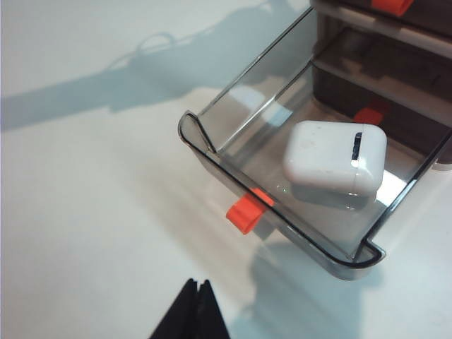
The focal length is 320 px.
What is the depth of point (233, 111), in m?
0.21
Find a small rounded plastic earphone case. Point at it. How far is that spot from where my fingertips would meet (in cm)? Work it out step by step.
Where the fingertips would meet: at (200, 293), depth ≈ 9.6 cm
Small rounded plastic earphone case: at (335, 160), depth ≈ 17.8 cm
Forward = object depth − fingertip depth = 17.8 − 9.6 = 8.2 cm
Right of the fingertips ≈ 6.7 cm
Down from the fingertips ≈ -4.1 cm
Straight-line distance = √(forward² + right² + down²) = √(8.2² + 6.7² + (-4.1)²) = 11.4 cm
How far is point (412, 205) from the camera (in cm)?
23.2
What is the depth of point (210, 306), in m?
0.08
